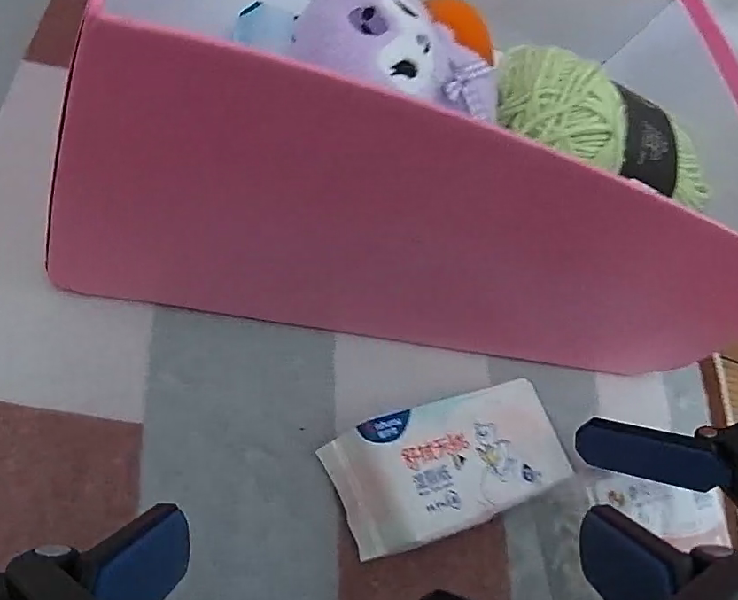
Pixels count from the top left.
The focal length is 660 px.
how much behind the spot at pixel [270, 481] is the spot at pixel [549, 100]
a: 2.6 centimeters b: 4.1 centimeters c: 6.3 centimeters
c: 6.3 centimeters
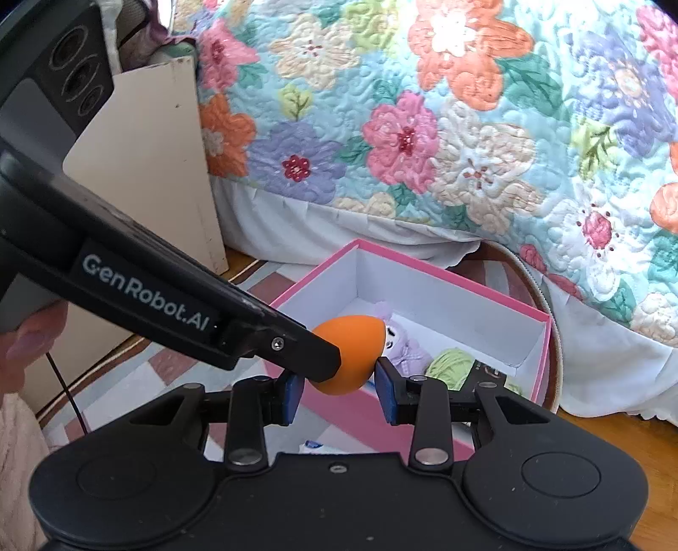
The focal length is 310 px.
how much behind the spot at pixel [537, 257] is the spot at pixel [300, 138]
a: 6.8 centimeters b: 12.8 centimeters c: 3.6 centimeters
b: 12.8 centimeters
